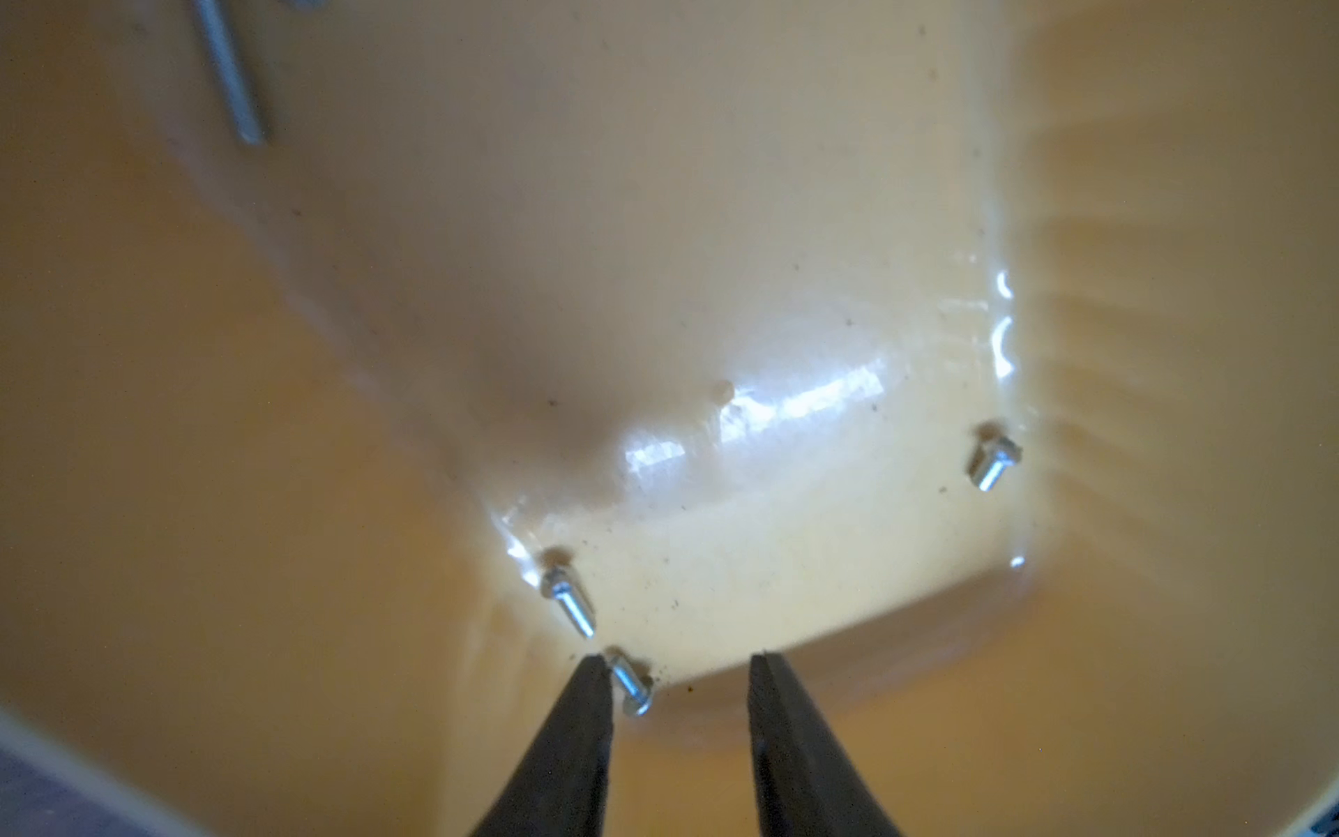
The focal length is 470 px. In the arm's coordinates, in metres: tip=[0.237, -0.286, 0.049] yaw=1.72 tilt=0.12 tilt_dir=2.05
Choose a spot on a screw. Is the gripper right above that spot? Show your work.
Screw: pixel (560, 588)
Where the gripper would land: (659, 553)
Gap right in the picture ≈ -0.026 m
Gap up in the picture ≈ -0.007 m
Picture right, in the arm's axes = (cos(yaw), sin(yaw)) = (cos(1.72), sin(1.72)) = (-0.149, 0.989)
Picture up, in the arm's axes = (-sin(yaw), cos(yaw)) = (-0.989, -0.149)
Move = gap right · picture right + gap up · picture up = -0.026 · (-0.149, 0.989) + (-0.007) · (-0.989, -0.149) = (0.011, -0.025) m
New position = tip + move = (0.237, -0.286) + (0.011, -0.025) = (0.248, -0.311) m
Length of the move = √(0.011² + (-0.025)²) = 0.027 m
Lined up (within 0.02 m)? 0.027 ≥ 0.02, so no
